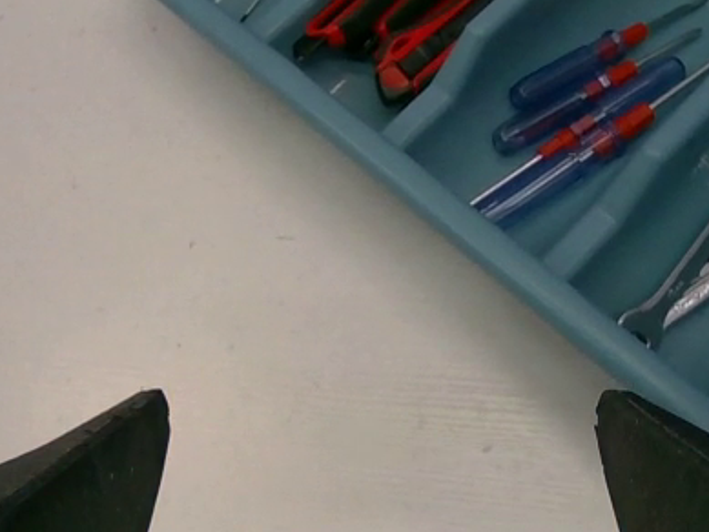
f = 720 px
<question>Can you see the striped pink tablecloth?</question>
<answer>No</answer>
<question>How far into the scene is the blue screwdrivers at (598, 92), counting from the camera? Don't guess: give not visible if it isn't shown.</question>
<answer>17.1 inches</answer>
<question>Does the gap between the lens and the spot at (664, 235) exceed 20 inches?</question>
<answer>No</answer>
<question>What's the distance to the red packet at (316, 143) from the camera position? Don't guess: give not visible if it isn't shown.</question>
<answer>not visible</answer>
